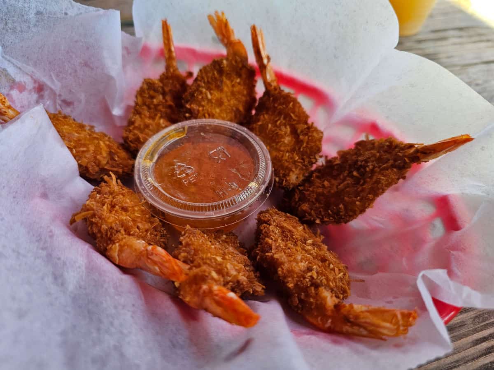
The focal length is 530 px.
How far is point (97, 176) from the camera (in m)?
0.266
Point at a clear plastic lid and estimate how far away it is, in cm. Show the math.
Pixel: (203, 173)
Edges: (134, 175), (271, 172)
Size in pixels = √((271 − 134)² + (175 − 172)²) = 137 px
Real size ≈ 6.6 cm
Depth = focal length × real size / size in pixels = 530 × 6.6 / 137 = 25.5 cm
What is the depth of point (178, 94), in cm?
29.8
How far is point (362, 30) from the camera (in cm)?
27.7
